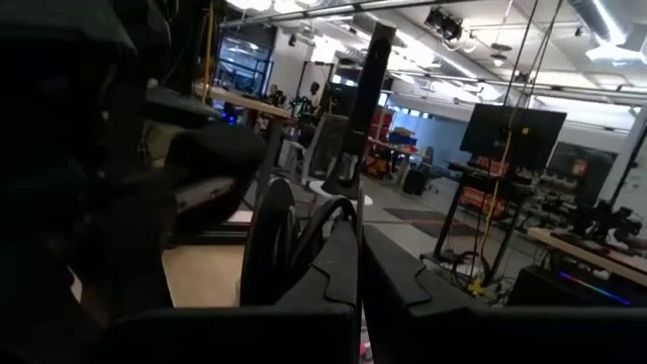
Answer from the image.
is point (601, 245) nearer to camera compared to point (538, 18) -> Yep.
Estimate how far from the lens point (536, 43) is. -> It's 422 cm away.
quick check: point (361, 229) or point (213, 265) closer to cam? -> Point (361, 229), by the look of it.
